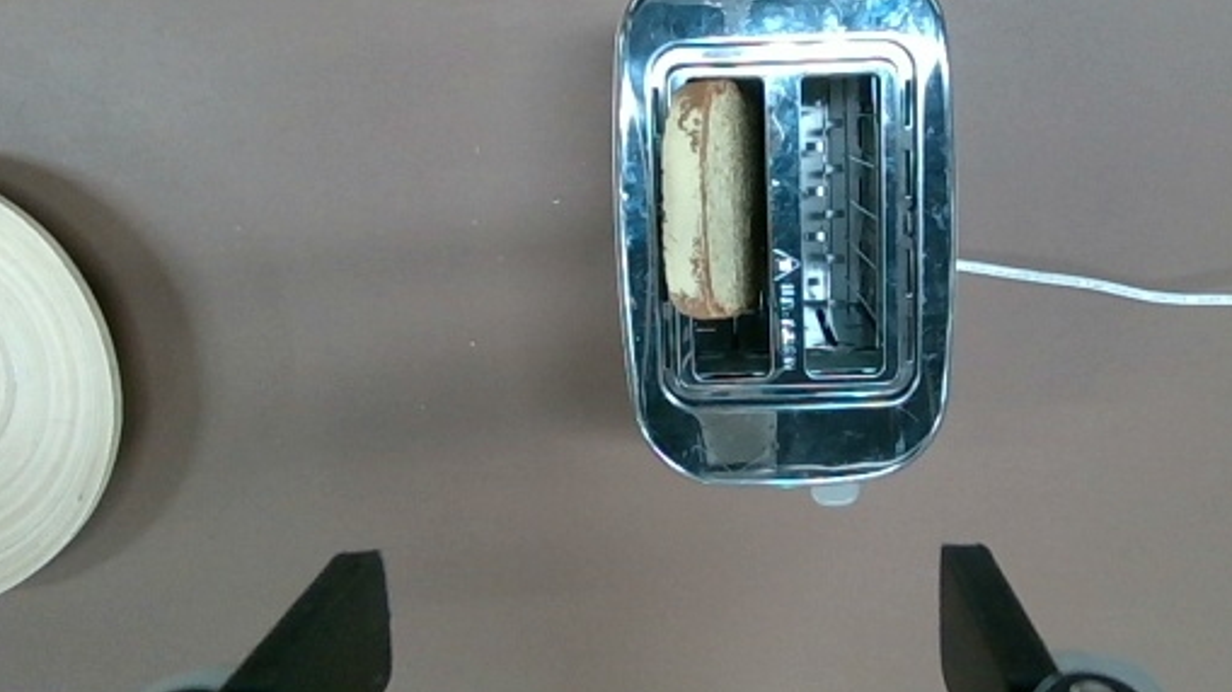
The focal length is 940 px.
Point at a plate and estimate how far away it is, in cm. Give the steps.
Position in the image: (15, 390)
Edges: (33, 221), (33, 574)
Size in pixels = 574 − 221 = 353 px
Real size ≈ 23.3 cm
Depth = focal length × real size / size in pixels = 940 × 23.3 / 353 = 62.0 cm
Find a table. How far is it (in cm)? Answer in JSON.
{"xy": [1204, 439], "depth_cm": 61.9}
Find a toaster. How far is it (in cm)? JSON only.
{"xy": [780, 429], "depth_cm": 43.3}
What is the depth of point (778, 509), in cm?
62.9
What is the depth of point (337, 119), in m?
0.600
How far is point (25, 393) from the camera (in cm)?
59.9
